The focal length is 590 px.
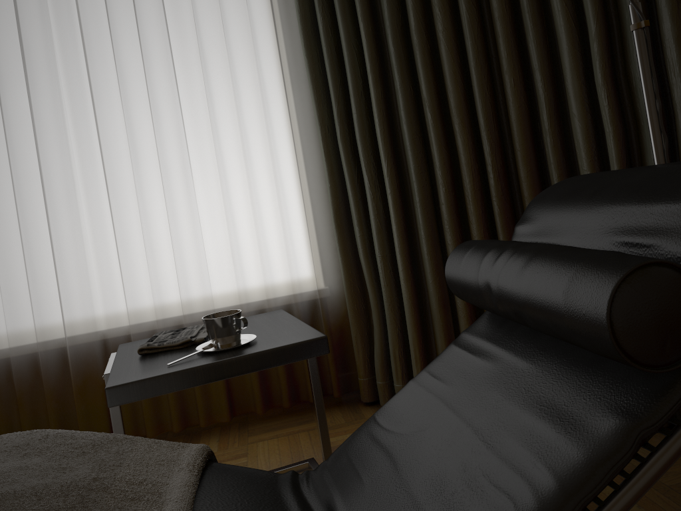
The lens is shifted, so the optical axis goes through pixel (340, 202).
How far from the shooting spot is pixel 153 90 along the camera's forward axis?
2337 millimetres

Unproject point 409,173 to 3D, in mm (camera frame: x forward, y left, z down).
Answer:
(2114, -250, -105)

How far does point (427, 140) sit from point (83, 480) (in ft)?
5.14

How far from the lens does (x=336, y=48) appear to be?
2275mm

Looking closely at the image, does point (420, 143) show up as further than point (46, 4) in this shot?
No

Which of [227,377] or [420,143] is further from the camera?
[420,143]

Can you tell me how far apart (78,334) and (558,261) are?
2.01 metres

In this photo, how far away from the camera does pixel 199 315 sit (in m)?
2.35

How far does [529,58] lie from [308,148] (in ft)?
3.06

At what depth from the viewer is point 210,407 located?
234 centimetres

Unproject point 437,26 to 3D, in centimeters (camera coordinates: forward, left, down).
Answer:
(202, -33, -61)

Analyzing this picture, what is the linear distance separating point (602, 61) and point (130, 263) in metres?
1.82

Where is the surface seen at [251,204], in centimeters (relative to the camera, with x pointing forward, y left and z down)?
(239, 36, 1)

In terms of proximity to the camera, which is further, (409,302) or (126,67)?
(126,67)

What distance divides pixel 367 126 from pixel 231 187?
0.62 meters

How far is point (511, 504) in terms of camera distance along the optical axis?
0.69 meters

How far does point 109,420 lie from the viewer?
229 centimetres

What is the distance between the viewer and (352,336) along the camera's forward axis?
2.37m

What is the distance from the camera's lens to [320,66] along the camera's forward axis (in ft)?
7.69

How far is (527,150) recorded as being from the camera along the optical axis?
1924 millimetres

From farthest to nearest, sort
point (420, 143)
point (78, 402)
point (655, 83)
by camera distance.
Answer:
1. point (78, 402)
2. point (420, 143)
3. point (655, 83)

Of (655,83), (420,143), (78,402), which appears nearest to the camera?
(655,83)

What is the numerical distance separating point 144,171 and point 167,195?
0.14 meters
